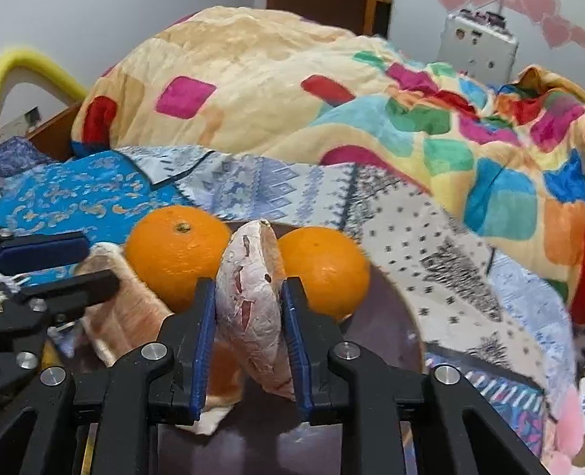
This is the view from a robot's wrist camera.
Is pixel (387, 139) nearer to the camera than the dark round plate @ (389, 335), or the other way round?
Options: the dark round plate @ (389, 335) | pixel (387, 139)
the dark round plate @ (389, 335)
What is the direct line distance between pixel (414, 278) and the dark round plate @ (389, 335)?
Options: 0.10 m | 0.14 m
0.10 m
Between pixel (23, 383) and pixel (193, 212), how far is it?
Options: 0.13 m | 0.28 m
0.13 m
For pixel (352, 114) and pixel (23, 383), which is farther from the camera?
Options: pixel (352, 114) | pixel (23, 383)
pixel (352, 114)
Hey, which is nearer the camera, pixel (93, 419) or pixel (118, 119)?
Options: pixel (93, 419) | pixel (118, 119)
pixel (93, 419)
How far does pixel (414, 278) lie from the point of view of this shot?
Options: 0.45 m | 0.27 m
0.27 m
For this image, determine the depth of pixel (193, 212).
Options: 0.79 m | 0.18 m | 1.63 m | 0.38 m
0.18 m
